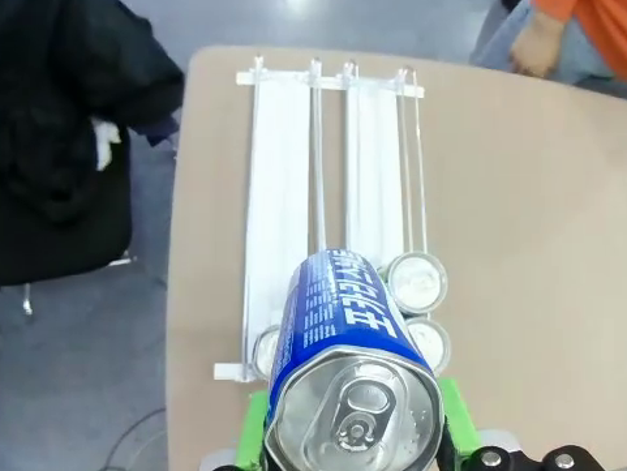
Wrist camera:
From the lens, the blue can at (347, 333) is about 12.2 centimeters away.
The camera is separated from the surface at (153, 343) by 134.2 centimeters.
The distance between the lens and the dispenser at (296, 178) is 56.2 centimeters.
